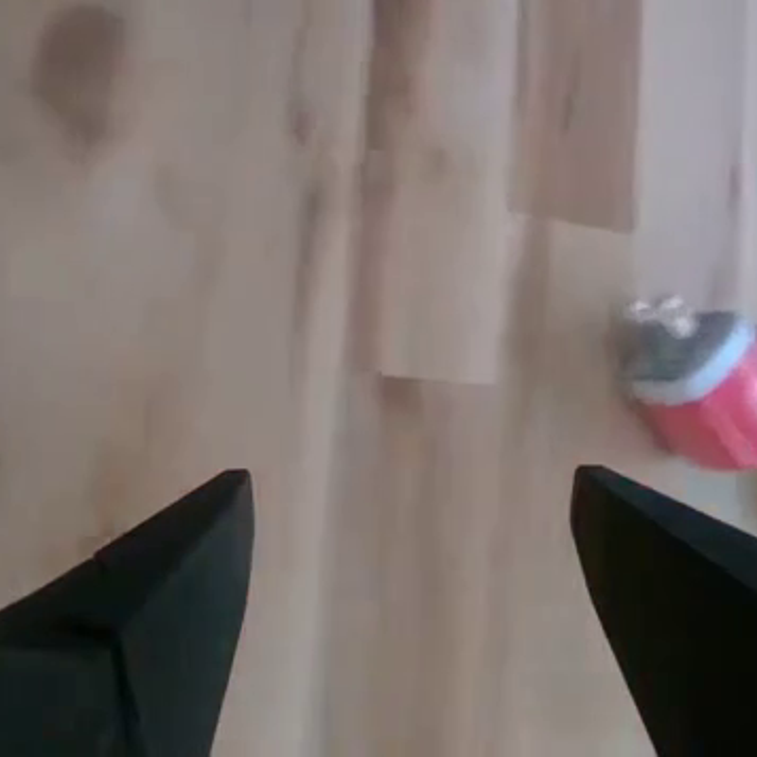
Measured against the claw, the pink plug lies right.
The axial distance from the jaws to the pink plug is 6 cm.
